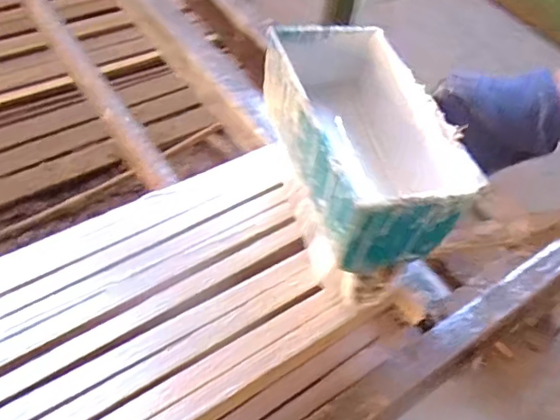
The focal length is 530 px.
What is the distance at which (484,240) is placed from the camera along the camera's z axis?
1.437 meters

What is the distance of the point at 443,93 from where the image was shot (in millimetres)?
398

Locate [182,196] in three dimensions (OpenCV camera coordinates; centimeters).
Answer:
(-9.3, -1.3, 50.3)

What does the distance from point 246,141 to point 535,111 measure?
0.345 metres

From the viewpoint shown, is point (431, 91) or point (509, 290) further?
point (509, 290)

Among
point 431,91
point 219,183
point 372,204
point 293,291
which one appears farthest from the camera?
point 219,183

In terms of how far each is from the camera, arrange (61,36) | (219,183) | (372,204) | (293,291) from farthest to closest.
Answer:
(61,36)
(219,183)
(293,291)
(372,204)

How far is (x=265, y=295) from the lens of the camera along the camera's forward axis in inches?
17.47

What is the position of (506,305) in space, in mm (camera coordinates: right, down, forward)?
(223, 94, 518)

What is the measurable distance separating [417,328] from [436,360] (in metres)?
0.037

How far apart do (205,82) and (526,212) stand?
40.27 inches

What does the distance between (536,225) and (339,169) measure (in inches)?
47.90

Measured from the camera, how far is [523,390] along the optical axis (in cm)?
135.9

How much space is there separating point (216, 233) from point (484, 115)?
0.247 m

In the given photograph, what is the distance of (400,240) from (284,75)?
148 millimetres

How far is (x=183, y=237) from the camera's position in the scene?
0.477 m

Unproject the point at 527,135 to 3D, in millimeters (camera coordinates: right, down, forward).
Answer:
(185, -56, 395)

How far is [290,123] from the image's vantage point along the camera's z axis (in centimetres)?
40.2

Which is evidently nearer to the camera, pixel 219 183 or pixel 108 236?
pixel 108 236

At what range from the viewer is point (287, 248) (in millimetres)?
468

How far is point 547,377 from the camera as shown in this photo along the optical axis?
54.99 inches

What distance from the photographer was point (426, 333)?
497 mm

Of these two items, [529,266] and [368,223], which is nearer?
[368,223]
